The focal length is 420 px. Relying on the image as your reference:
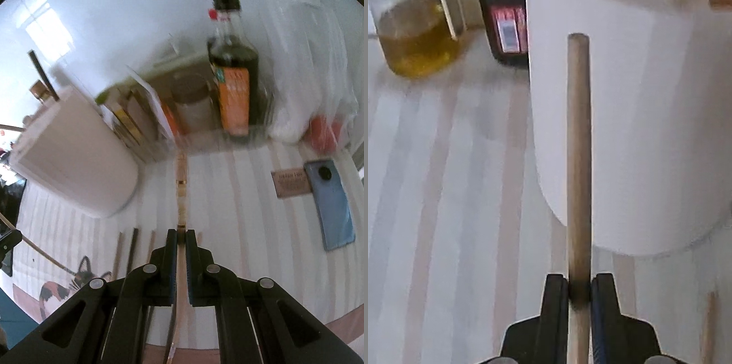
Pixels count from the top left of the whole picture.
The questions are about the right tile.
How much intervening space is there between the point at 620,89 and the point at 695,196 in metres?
0.089

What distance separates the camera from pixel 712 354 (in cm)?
23.8

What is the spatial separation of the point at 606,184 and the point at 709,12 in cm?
10.7

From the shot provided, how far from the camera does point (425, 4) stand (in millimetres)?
302

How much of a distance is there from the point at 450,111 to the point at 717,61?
0.837 ft

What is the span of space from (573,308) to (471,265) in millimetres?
168

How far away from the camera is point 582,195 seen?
0.119m

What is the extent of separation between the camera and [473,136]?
0.324 meters

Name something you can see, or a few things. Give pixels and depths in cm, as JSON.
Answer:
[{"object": "white utensil holder", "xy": [661, 96], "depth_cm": 14.3}, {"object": "striped mat", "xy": [369, 232], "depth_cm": 28.7}, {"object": "light wooden chopstick", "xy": [577, 151], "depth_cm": 11.6}]

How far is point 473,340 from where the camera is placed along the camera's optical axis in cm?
25.0

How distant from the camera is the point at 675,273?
266 millimetres

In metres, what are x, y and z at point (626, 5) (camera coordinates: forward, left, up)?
(0.116, -0.023, 0.054)

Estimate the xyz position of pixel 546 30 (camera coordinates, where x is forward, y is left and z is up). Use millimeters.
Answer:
(153, 2, 58)

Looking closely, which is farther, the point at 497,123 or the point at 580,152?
the point at 497,123

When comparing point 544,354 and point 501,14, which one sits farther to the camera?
point 501,14

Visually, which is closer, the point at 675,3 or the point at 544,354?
the point at 544,354

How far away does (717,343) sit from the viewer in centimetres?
24.1

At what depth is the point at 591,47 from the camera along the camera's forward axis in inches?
5.44
